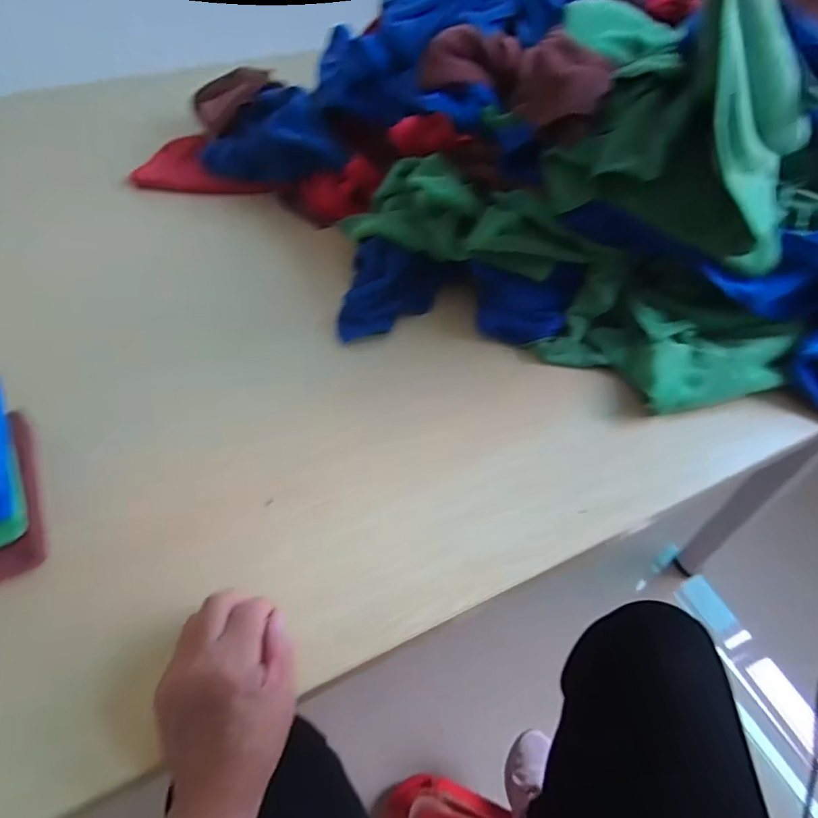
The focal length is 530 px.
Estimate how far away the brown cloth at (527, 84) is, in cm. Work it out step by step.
Edge pixels: (434, 39), (603, 99)
Actual size ≈ 18.9 cm
Apparent size = √((603 − 434)² + (99 − 39)²) = 179 px
Distance = focal length × actual size ÷ apparent size = 530 × 18.9 ÷ 179 = 56.0 cm
